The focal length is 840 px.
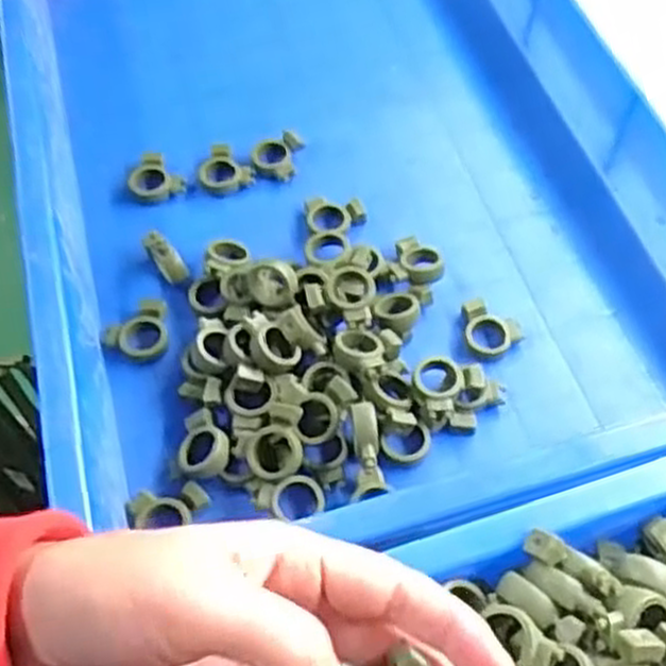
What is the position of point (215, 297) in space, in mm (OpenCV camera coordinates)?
(-68, -21, 493)

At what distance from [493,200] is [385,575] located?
31.6 centimetres

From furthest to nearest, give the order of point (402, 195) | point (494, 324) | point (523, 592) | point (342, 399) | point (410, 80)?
point (410, 80) > point (402, 195) > point (494, 324) > point (342, 399) > point (523, 592)

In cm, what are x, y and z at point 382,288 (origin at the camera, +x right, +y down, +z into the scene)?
(3.1, -2.7, 49.6)

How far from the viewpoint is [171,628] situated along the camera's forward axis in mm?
240

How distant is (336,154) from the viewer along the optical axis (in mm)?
570

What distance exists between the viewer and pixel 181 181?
0.549 meters

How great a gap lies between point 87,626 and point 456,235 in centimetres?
34.3

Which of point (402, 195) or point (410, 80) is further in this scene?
point (410, 80)

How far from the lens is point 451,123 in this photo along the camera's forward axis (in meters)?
0.573

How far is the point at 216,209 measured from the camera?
0.537 m

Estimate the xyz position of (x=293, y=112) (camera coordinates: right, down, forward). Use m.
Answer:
(-0.027, -0.158, 0.596)

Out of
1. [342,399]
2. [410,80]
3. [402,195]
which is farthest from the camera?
[410,80]

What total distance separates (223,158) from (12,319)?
1.234 metres

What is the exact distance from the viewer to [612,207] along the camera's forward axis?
21.15 inches

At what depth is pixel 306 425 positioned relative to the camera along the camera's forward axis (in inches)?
17.00

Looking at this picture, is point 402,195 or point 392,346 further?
point 402,195

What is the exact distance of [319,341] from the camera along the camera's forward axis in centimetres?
45.6

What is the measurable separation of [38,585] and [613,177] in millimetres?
423

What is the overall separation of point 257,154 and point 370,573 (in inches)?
13.48

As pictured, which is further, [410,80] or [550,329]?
[410,80]

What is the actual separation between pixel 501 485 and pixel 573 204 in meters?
0.247

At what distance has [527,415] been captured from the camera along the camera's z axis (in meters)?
0.464
